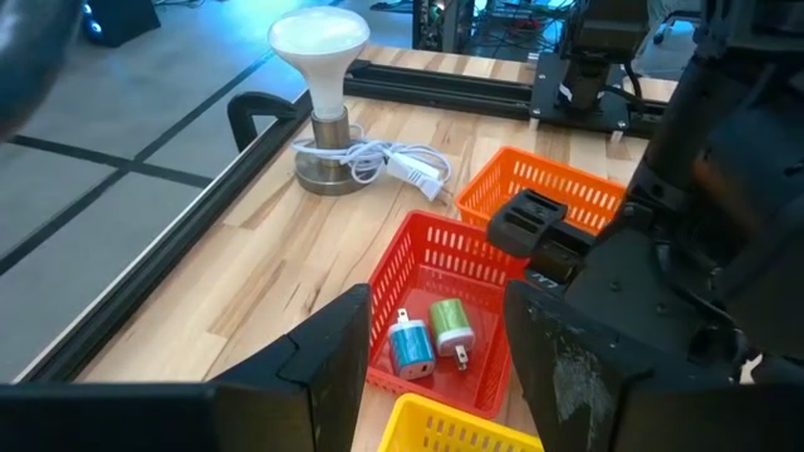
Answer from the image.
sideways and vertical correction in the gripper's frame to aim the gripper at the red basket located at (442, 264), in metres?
0.024 metres right; 0.102 metres down

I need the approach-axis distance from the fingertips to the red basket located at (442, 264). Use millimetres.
approx. 246 millimetres

